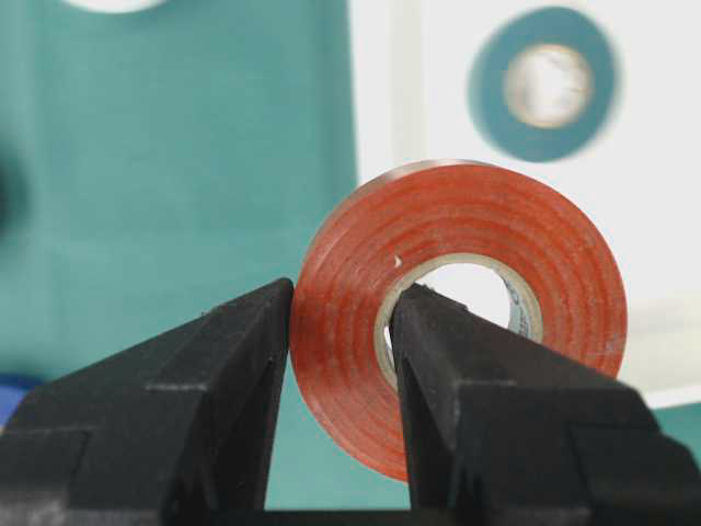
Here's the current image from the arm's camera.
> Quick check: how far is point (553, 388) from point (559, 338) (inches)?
about 2.5 inches
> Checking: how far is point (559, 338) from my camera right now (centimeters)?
about 14.7 centimeters
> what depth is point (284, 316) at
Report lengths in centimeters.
about 15.1 centimeters
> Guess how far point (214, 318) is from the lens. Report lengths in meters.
about 0.121 meters
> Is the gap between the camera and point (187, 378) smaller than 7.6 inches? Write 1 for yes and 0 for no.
1
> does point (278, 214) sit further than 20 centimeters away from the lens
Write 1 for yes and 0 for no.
1
